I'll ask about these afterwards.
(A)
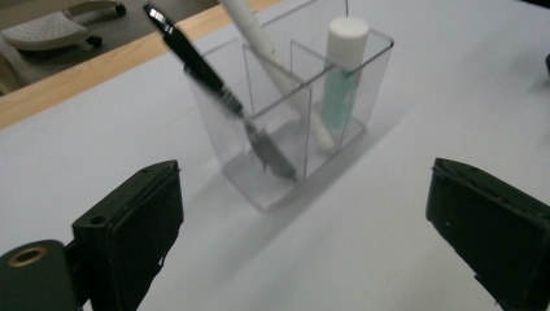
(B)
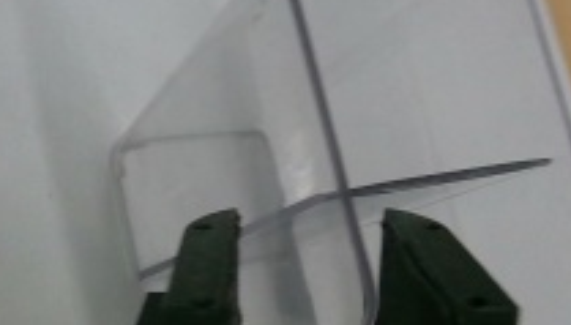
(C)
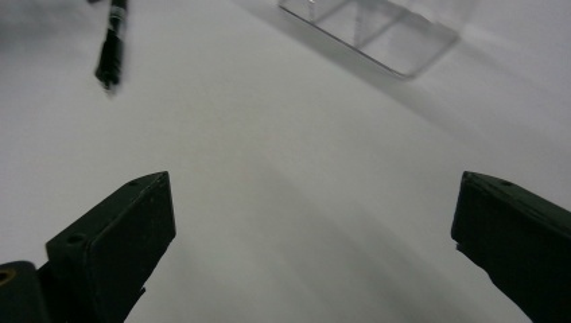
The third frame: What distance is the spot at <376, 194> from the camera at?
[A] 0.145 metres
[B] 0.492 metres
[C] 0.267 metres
A
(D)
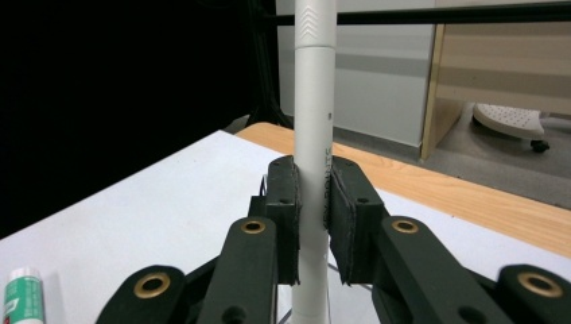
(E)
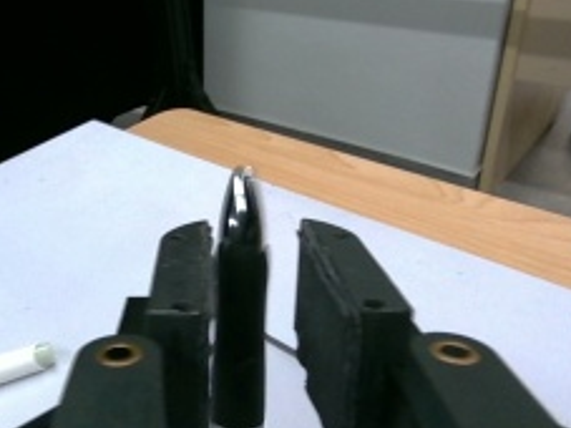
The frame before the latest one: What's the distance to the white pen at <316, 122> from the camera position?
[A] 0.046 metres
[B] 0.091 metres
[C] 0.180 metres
B
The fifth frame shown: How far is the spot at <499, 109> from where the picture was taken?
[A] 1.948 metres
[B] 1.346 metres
B
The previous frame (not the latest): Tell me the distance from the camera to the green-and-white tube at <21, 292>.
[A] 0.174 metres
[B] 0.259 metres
B
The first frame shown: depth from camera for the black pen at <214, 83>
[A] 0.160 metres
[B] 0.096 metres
A
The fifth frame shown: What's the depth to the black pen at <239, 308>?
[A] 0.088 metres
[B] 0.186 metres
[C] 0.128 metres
A
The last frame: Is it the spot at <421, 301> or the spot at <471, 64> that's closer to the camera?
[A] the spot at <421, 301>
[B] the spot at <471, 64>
A
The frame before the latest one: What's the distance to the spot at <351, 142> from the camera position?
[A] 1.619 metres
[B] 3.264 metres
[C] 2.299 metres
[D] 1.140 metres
A
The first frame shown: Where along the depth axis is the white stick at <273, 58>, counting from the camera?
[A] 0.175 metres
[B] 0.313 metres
A
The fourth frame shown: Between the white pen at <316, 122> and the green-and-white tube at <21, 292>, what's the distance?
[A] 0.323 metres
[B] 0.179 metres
A
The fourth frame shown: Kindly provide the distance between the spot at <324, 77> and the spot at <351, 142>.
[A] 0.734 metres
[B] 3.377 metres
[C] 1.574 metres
C
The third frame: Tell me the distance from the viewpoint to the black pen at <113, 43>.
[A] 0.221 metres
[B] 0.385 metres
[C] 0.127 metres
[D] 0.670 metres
A
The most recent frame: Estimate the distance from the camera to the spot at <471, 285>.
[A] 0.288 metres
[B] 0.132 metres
A
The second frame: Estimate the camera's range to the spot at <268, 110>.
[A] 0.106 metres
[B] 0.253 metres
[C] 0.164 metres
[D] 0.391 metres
A
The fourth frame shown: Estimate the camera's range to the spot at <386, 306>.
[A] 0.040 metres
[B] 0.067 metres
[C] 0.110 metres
B
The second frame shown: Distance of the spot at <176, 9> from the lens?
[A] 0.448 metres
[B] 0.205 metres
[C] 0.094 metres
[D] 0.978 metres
B
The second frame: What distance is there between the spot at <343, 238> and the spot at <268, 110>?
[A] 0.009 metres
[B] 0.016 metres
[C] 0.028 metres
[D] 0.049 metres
C
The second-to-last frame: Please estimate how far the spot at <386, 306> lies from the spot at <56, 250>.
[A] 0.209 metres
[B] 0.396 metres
B
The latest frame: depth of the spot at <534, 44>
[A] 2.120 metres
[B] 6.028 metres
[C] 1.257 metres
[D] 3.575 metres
C
